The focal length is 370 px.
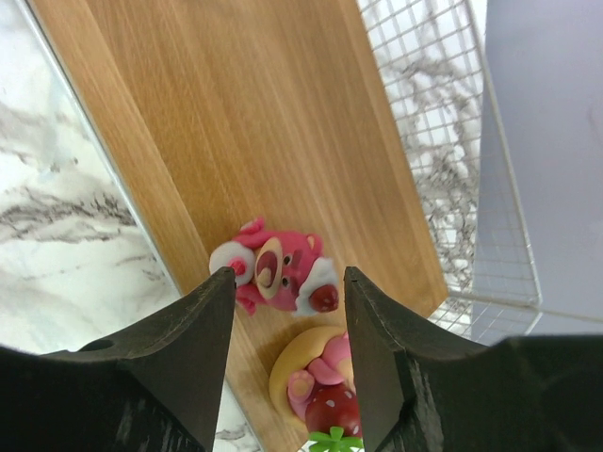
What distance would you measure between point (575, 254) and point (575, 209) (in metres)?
0.042

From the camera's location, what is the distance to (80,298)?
0.555 ft

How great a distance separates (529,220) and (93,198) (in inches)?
14.96

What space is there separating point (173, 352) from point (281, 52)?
0.192 metres

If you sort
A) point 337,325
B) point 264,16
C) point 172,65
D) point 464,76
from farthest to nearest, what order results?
1. point 464,76
2. point 337,325
3. point 264,16
4. point 172,65

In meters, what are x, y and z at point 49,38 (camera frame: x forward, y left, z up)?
(0.155, 0.108, 0.081)

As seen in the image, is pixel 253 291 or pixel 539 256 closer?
pixel 253 291

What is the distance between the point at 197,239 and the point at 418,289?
0.181 m

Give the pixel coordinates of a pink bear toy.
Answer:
[278, 273]

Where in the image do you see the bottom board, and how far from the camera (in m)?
(236,113), 0.201 m

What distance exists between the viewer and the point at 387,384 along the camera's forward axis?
0.074m

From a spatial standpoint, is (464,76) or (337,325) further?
(464,76)

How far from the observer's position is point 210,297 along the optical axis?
10.9 centimetres

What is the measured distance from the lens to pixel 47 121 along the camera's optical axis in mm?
162

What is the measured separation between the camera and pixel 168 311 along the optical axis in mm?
98

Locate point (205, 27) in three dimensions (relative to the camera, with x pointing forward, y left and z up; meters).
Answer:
(0.191, 0.051, 0.104)

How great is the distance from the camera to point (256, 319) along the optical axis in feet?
0.681

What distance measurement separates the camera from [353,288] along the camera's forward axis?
0.119 meters

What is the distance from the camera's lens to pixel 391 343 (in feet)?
0.244
